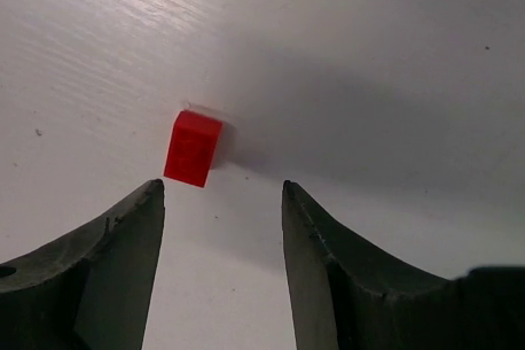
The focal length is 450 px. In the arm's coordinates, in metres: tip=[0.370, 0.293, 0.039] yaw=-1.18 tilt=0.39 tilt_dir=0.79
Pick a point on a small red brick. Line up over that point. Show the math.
Small red brick: at (193, 148)
Where the gripper would land: (233, 154)
Error right in the picture: about -0.012 m
Error up in the picture: about 0.007 m
Picture right, in the arm's axes = (cos(yaw), sin(yaw)) = (cos(-1.18), sin(-1.18)) = (0.381, -0.925)
Picture up, in the arm's axes = (-sin(yaw), cos(yaw)) = (0.925, 0.381)
Move = error right * picture right + error up * picture up = -0.012 * (0.381, -0.925) + 0.007 * (0.925, 0.381) = (0.002, 0.014) m
Target = tip + move = (0.370, 0.293) + (0.002, 0.014) = (0.372, 0.307) m
Length of the move = sqrt(0.002^2 + 0.014^2) = 0.014 m
Lined up already (within 0.02 m)? 0.014 < 0.02, so yes
